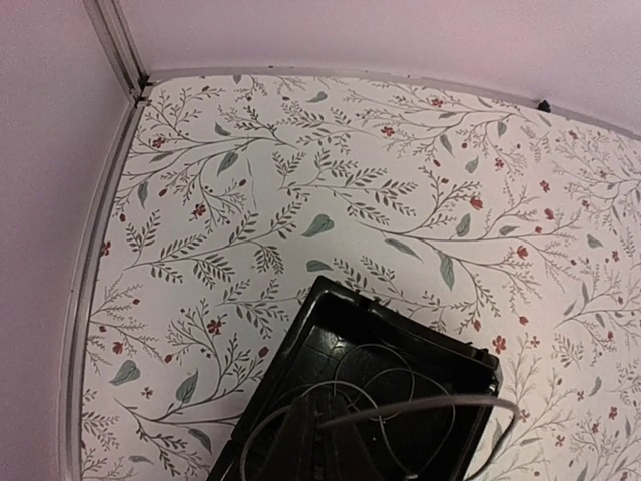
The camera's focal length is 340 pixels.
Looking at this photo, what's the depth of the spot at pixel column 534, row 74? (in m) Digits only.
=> 0.392
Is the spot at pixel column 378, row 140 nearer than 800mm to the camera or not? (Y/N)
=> Y.
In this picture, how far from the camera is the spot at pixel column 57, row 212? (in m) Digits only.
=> 0.293
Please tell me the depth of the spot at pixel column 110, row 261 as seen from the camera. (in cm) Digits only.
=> 29.4
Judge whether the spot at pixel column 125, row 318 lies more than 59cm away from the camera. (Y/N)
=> N.
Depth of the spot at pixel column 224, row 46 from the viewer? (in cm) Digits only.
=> 38.5
